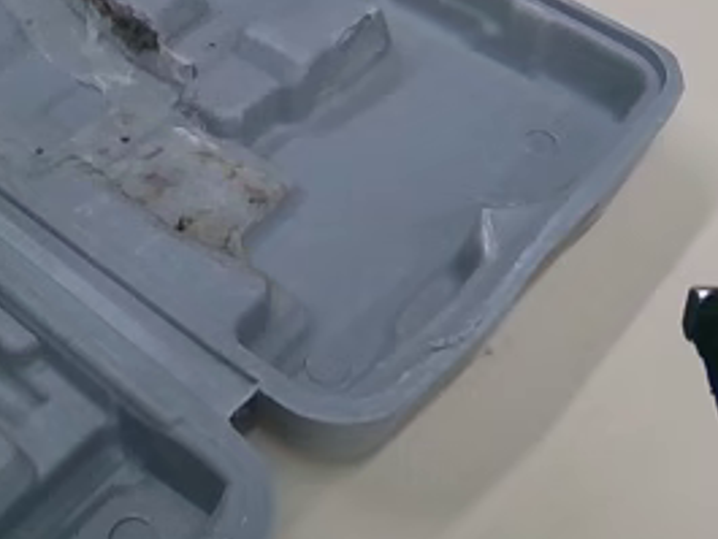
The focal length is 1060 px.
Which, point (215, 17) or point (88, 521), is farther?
point (215, 17)

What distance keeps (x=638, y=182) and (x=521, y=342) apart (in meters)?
0.052

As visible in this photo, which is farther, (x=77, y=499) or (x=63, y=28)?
(x=63, y=28)

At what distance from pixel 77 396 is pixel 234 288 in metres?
0.034

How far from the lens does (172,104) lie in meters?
0.231

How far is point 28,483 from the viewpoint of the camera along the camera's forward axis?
169 millimetres

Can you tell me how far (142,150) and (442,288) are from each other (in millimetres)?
70

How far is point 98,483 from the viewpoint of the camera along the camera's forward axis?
17.4 cm

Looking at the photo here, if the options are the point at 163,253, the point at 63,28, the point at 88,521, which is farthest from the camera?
the point at 63,28

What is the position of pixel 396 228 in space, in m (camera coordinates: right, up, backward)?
(0.007, 0.008, -0.216)

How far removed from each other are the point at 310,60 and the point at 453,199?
0.044 m

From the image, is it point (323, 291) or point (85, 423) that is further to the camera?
point (323, 291)

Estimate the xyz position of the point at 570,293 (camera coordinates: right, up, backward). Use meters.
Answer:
(0.041, -0.005, -0.218)

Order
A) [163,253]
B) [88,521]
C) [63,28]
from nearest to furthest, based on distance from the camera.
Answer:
[88,521] → [163,253] → [63,28]

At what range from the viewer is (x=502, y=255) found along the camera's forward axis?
19.5 centimetres

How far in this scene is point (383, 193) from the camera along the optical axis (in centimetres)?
22.2

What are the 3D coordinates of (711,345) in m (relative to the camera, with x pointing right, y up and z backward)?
(0.031, -0.007, -0.101)

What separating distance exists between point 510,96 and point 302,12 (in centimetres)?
5.0

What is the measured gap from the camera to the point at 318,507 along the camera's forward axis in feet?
0.608

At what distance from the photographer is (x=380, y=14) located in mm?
242

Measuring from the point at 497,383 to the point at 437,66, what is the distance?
0.081m

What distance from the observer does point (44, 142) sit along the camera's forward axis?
0.223 metres

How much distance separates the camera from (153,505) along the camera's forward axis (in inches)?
6.84
